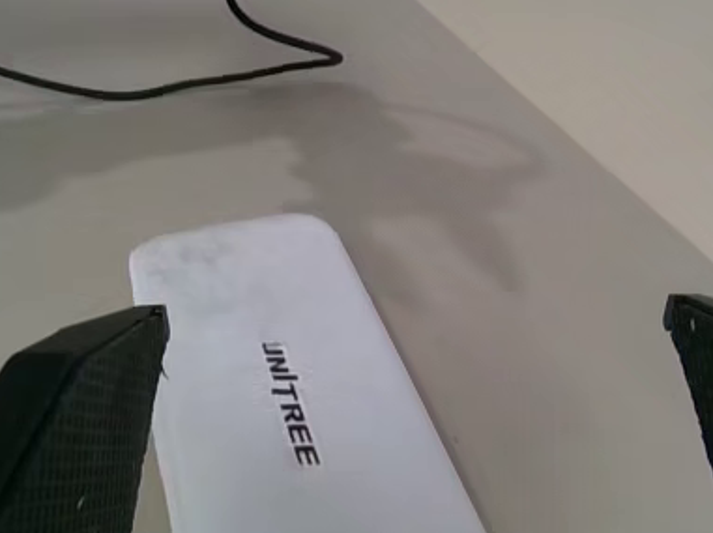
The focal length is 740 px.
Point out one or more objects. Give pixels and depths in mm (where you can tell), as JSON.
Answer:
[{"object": "case", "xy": [315, 449], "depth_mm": 242}, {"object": "black cable", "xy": [135, 96]}]

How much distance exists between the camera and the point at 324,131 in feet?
1.352

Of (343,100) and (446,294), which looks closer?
(446,294)

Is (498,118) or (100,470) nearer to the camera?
(100,470)

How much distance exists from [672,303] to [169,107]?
0.361m

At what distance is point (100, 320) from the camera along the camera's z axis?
3.63 inches

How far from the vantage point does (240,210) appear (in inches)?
14.03

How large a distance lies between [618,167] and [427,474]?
0.244 meters

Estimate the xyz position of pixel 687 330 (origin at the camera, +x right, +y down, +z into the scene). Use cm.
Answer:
(4.4, 0.8, 9.8)

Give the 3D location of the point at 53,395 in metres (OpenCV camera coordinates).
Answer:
(-0.028, 0.012, 0.069)

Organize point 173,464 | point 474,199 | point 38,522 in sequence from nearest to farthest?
point 38,522 → point 173,464 → point 474,199

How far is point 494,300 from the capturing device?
319mm

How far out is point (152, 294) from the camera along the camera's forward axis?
289mm

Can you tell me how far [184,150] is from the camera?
0.388 meters

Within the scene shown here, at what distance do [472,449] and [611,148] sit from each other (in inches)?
9.38

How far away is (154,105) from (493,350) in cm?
24.1

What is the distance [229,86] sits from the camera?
0.439m

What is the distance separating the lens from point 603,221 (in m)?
0.372
